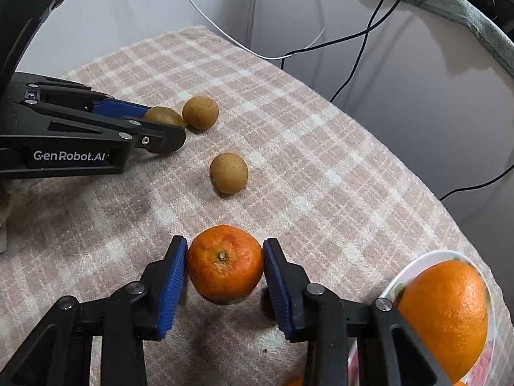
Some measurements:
* **the small orange fruit at <225, 257> - width:** 37 millimetres
* **depth of the small orange fruit at <225, 257>:** 103 millimetres
